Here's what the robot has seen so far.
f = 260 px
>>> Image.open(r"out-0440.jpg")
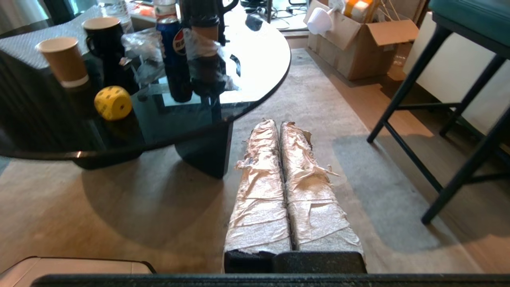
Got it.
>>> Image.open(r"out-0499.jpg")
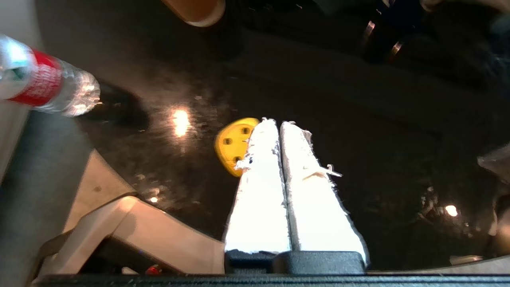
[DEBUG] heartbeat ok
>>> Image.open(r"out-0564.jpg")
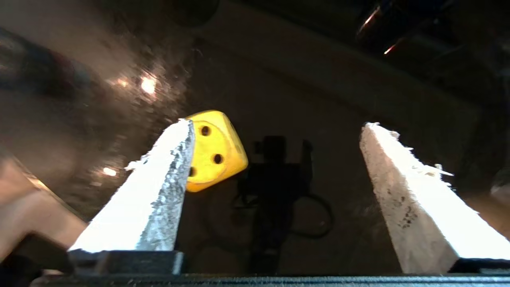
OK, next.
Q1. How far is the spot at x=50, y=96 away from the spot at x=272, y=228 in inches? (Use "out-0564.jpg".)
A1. 9.6 in

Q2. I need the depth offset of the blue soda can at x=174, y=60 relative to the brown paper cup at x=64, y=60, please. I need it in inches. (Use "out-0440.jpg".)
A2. 4.4 in

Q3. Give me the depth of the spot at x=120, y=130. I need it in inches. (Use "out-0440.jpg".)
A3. 19.9 in

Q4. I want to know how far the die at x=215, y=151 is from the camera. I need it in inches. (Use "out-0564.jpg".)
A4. 7.6 in

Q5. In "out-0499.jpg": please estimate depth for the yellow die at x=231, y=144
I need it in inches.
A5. 10.6 in

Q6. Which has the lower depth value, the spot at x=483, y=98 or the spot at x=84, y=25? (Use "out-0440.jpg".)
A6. the spot at x=84, y=25

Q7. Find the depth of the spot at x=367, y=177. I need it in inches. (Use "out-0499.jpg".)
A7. 11.4 in

